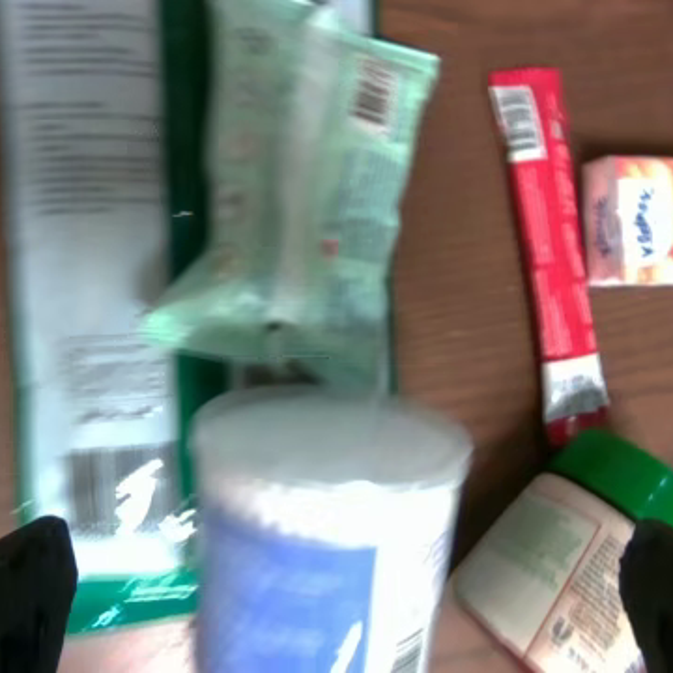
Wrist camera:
Prompt: Robot, how far are your fingertips from the red packet at (528,90)?
Response: ~0.224 metres.

Prompt: Is the blue-and-white container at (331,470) on the gripper's line, within 0.01 metres?
Response: No.

Prompt: The blue-and-white container — depth?
Response: ~0.151 metres.

